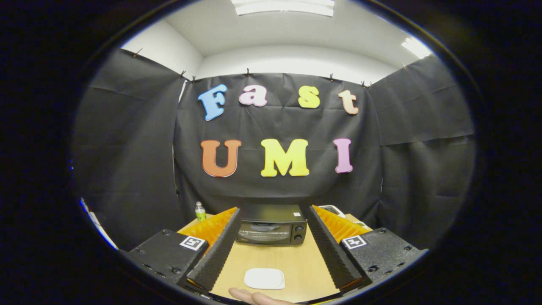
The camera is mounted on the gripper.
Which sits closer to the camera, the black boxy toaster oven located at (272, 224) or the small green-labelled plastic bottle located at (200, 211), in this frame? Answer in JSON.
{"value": "black boxy toaster oven"}
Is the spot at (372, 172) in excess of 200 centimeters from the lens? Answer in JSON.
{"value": false}
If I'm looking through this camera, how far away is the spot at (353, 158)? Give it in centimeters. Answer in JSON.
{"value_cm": 100.7}
